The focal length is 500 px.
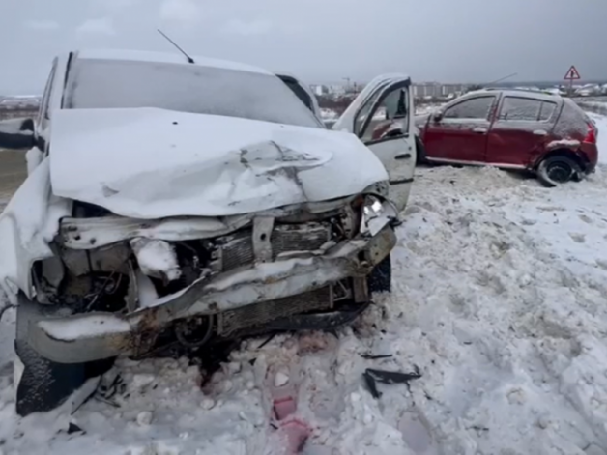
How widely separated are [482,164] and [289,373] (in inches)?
277

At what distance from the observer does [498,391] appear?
110 inches

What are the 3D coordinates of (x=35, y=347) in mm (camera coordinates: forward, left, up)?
(2372, 1256, -562)

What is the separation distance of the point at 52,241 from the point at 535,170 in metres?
8.12

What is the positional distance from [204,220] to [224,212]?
4.6 inches

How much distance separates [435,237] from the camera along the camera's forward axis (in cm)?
534

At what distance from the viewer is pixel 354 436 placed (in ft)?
8.35

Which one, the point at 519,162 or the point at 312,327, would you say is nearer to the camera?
the point at 312,327

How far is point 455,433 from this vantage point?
2525 millimetres

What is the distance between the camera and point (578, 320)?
3.41 meters

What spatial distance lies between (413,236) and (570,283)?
1.71 metres

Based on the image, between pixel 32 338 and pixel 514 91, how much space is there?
879 centimetres

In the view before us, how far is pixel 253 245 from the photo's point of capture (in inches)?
105

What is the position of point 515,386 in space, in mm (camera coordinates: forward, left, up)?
(2798, -1194, -898)

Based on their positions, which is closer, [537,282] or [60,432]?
[60,432]

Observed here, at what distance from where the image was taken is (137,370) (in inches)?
121

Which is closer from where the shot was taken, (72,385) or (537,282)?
(72,385)

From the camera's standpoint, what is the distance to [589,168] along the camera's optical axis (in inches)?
326

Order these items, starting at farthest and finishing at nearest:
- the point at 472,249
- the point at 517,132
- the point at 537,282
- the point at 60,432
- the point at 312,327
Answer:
the point at 517,132 → the point at 472,249 → the point at 537,282 → the point at 312,327 → the point at 60,432

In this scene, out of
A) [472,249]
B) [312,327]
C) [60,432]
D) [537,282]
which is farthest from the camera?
[472,249]

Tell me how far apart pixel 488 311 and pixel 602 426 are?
1306mm

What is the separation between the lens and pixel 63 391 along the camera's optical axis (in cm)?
274

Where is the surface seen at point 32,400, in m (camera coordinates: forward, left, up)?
(2.67, 1.43, -0.91)
